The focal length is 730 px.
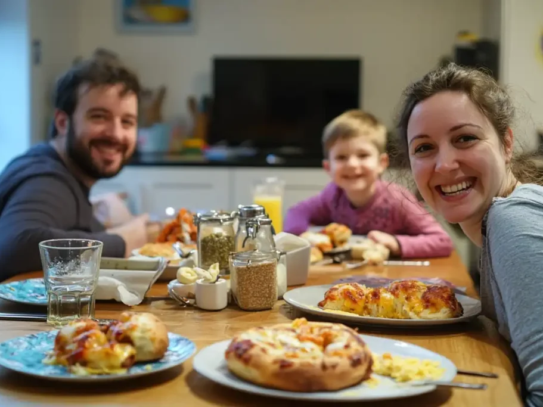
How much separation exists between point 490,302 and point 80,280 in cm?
73

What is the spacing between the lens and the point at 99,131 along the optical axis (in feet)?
8.12

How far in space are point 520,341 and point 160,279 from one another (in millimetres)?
896

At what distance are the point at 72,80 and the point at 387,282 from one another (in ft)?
4.59

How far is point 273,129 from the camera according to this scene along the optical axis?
18.1ft

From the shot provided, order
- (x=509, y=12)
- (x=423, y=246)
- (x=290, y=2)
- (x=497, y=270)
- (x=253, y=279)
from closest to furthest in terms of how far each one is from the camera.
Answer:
1. (x=497, y=270)
2. (x=253, y=279)
3. (x=423, y=246)
4. (x=509, y=12)
5. (x=290, y=2)

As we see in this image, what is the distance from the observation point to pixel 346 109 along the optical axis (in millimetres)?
5379

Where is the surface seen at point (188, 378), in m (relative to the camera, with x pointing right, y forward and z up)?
(-0.11, 0.99, -0.24)

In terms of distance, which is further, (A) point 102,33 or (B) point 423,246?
(A) point 102,33

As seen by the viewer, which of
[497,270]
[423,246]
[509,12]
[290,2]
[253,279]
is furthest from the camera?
[290,2]

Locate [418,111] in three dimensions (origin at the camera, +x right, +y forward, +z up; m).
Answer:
(0.28, 1.41, 0.18)

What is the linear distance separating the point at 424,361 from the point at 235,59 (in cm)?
472

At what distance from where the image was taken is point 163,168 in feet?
15.9

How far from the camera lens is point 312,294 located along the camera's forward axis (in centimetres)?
147

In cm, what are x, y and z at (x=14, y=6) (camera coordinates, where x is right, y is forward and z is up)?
(-162, 463, 124)

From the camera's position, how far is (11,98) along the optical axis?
4.70 meters

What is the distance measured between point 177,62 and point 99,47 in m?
0.61

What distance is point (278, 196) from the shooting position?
102 inches

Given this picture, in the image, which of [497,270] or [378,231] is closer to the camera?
[497,270]

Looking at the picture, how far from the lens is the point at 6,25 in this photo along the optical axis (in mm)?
4637

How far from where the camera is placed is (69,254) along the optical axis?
124 centimetres

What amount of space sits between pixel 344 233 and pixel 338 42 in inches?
144

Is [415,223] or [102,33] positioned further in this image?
[102,33]
